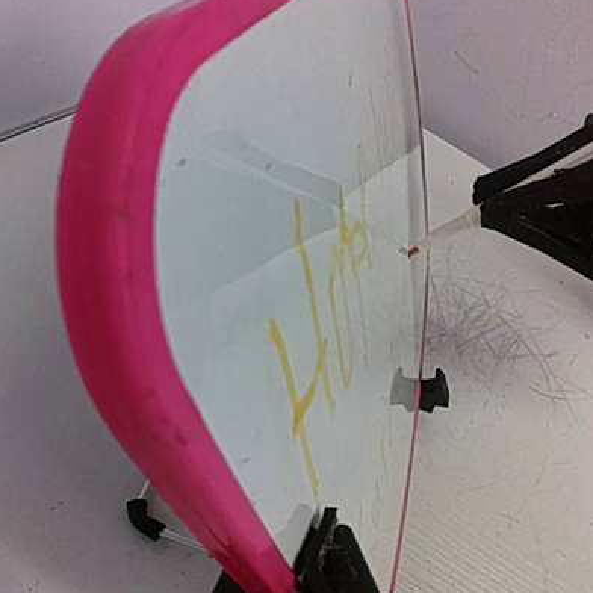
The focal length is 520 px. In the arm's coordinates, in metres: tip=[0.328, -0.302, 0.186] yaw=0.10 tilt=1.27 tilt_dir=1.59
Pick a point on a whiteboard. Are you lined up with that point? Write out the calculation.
Whiteboard: pixel (242, 194)
Spot straight below the gripper: (300, 544)
Error right in the image ≈ -0.025 m
Error up in the image ≈ 0.018 m
Image right, in the arm's axes = (cos(yaw), sin(yaw)) = (cos(0.10), sin(0.10)) = (0.995, 0.100)
Image up, in the arm's axes = (-sin(yaw), cos(yaw)) = (-0.100, 0.995)
Move = error right × image right + error up × image up = -0.025 × (0.995, 0.100) + 0.018 × (-0.100, 0.995) = (-0.027, 0.015) m
Target = tip + move = (0.328, -0.302) + (-0.027, 0.015) = (0.301, -0.287) m
Length of the move = √((-0.027)² + 0.015²) = 0.031 m
Lined up (within 0.02 m)? 0.031 ≥ 0.02, so no
